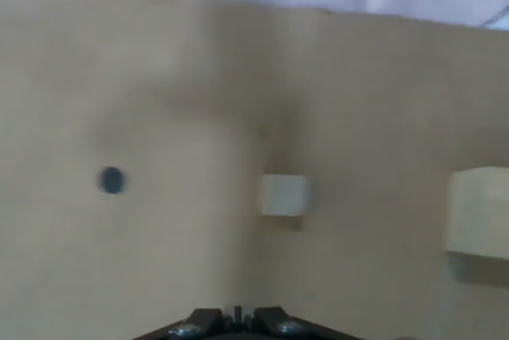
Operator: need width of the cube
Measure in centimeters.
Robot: 3.7 centimetres
